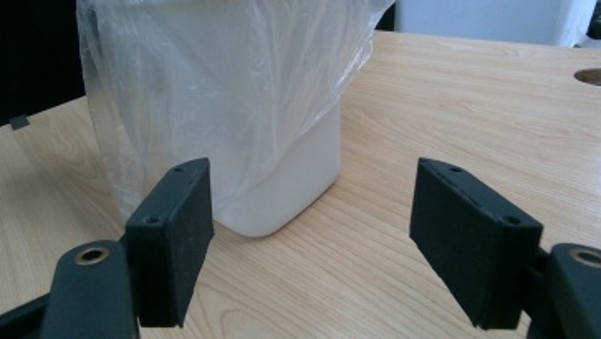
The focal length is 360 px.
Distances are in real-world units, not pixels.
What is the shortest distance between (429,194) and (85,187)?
0.315 metres

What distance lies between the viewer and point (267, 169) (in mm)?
204

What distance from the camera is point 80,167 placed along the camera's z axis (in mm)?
344

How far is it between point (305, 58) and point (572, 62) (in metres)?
0.373

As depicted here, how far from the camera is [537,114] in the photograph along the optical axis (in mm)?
326

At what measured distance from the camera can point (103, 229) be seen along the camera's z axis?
0.262m

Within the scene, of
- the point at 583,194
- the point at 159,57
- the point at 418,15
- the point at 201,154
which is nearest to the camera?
the point at 159,57

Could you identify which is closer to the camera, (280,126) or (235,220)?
(280,126)

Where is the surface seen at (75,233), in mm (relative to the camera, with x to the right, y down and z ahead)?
(-169, 49, 261)

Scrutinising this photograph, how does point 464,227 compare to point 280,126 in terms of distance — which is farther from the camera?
point 280,126

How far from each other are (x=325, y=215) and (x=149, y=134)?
125 mm

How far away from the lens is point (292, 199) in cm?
23.9

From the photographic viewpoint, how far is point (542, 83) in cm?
37.5

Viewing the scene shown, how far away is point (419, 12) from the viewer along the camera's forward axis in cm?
178.4

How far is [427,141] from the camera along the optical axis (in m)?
0.311

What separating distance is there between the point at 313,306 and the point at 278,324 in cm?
2.0

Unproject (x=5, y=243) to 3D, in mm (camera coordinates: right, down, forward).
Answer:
(-224, 57, 260)

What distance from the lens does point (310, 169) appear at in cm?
24.3

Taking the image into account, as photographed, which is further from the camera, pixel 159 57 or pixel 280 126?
pixel 280 126

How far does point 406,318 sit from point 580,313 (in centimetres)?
13.6

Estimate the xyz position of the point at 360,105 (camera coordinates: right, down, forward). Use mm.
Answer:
(63, -68, 384)

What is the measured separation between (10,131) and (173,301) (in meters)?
0.526

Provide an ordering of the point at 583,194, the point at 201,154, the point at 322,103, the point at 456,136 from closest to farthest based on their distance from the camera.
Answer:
1. the point at 201,154
2. the point at 322,103
3. the point at 583,194
4. the point at 456,136
